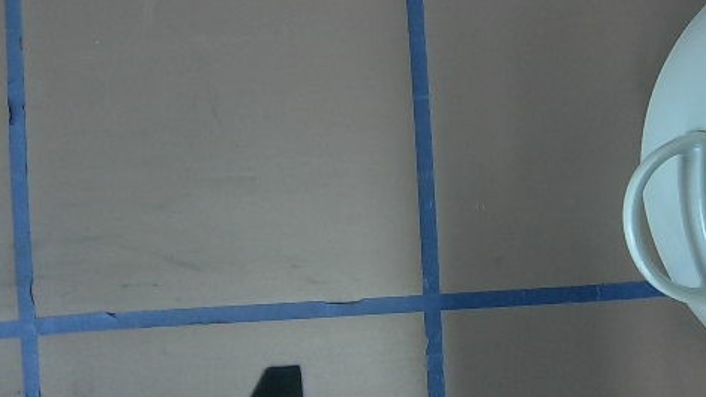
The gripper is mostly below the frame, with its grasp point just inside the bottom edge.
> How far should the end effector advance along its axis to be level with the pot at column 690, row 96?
6.3in
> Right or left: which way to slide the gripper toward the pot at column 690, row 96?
right
